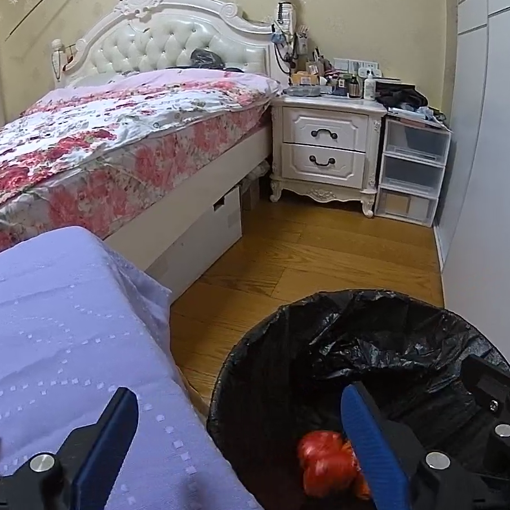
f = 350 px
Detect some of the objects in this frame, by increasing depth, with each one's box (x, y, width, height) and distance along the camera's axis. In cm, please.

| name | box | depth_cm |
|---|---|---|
| red plastic bag | [298, 431, 60, 67] | 28.1 |
| white storage box | [147, 187, 95, 114] | 131.3 |
| white storage box | [384, 117, 66, 50] | 135.7 |
| white storage box | [379, 156, 65, 43] | 147.4 |
| white nightstand | [270, 96, 117, 122] | 147.6 |
| white storage box | [374, 189, 63, 38] | 153.2 |

